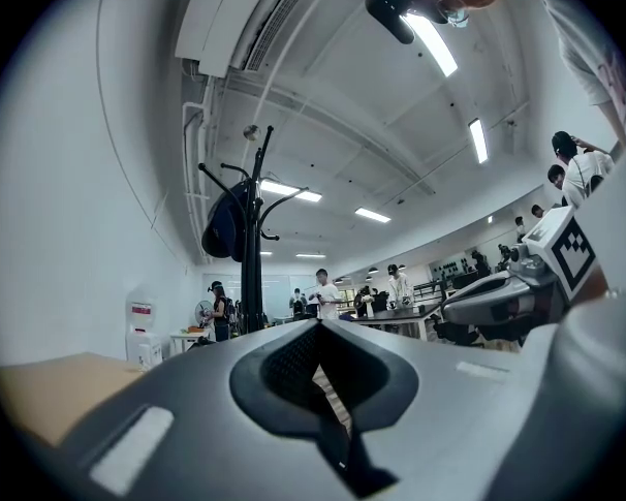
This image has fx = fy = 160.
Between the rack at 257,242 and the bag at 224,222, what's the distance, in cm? approximately 11 cm
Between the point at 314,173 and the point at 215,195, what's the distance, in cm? approximately 229 cm
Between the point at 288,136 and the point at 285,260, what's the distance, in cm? approximately 425 cm
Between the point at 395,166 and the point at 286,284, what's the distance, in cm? approximately 481 cm
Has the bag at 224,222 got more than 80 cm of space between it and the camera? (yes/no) no
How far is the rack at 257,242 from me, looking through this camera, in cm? approximately 46 cm
